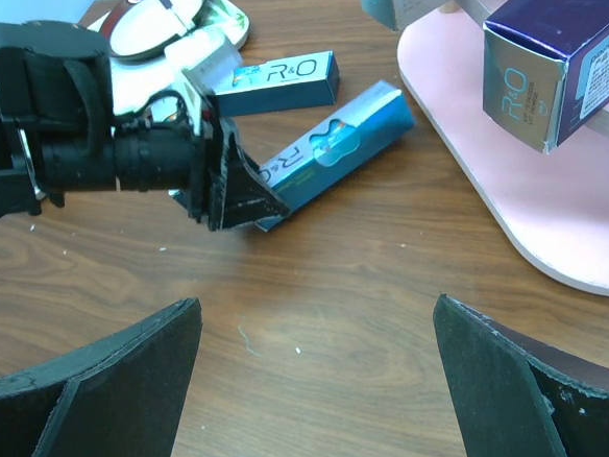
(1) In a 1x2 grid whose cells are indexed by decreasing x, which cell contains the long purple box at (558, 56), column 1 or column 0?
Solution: column 0
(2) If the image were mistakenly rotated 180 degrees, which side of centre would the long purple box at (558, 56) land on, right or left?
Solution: left
